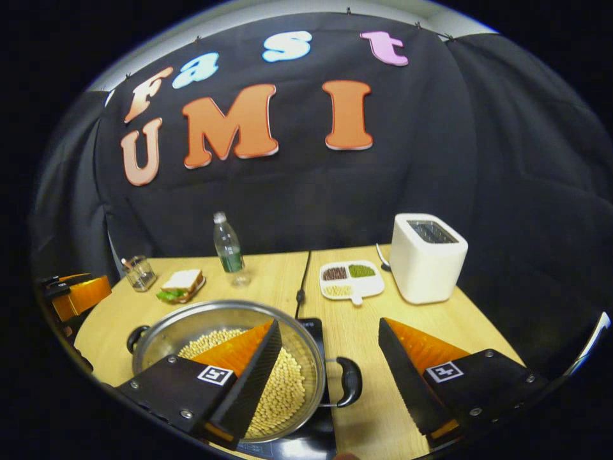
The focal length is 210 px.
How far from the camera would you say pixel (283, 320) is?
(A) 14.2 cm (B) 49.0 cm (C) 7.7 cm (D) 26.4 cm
D
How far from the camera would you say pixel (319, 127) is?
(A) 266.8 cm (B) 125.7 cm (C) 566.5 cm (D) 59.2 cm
D
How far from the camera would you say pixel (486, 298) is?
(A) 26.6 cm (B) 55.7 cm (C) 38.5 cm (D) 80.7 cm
B
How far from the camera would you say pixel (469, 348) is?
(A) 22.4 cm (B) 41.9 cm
A
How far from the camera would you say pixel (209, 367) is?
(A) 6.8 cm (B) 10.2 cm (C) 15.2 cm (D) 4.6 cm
A
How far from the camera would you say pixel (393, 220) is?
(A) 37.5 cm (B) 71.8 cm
B
